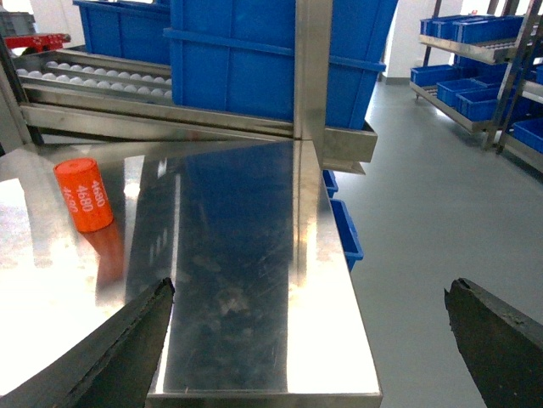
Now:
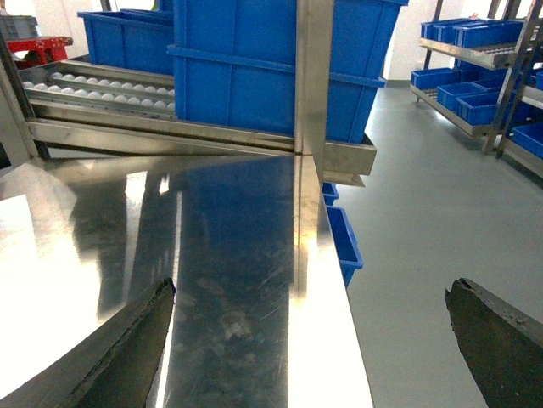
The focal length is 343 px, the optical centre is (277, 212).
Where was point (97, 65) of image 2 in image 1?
[93, 54]
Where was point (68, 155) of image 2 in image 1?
[62, 141]
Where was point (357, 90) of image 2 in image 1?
[357, 74]
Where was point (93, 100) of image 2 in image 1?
[88, 88]
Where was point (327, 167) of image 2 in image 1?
[326, 154]
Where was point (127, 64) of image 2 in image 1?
[124, 54]
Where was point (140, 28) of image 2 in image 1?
[137, 16]
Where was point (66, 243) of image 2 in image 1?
[61, 223]
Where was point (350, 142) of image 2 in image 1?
[351, 128]
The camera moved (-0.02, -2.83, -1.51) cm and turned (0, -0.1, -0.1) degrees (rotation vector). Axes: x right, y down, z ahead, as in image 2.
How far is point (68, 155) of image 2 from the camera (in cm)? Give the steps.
Match in image 1: (62, 141)
Lens distortion: small
Without the rotation = (62, 141) rotated by (0, 0.1, 0.1) degrees = (63, 141)
Shift in y = 141 - 155 = -14 px
Pixels from centre = 141 - 212 = -71 px
Depth = (focal length * move down - pixels from centre * move ahead) / shift = (343 * (-2.83) - (-71) * (-1.51)) / (-14) = (-970.69 - 107.21) / (-14) = -1077.9 / (-14) = 77.0 cm
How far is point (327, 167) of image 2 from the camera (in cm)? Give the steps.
Match in image 1: (326, 154)
Lens distortion: small
Without the rotation = (326, 154) rotated by (0, 0.1, 0.1) degrees = (327, 154)
Shift in y = 154 - 167 = -13 px
Pixels from centre = 154 - 212 = -58 px
Depth = (focal length * move down - pixels from centre * move ahead) / shift = (343 * (-2.83) - (-58) * (-1.51)) / (-13) = (-970.69 - 87.58) / (-13) = -1058.27 / (-13) = 81.4 cm
